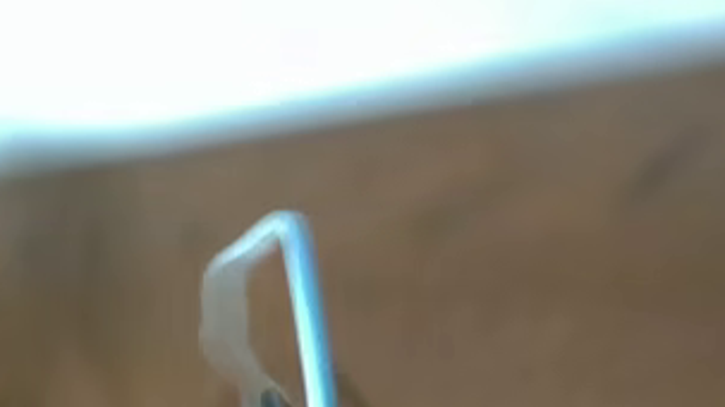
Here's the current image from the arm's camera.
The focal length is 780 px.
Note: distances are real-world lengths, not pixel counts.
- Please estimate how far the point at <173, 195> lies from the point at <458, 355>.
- 11.3 in
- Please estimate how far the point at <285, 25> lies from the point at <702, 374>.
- 12.8 in
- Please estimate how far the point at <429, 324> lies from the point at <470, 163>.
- 4.3 in
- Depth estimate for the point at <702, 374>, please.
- 16.2 in
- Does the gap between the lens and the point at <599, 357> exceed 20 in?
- No
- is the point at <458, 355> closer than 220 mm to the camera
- No
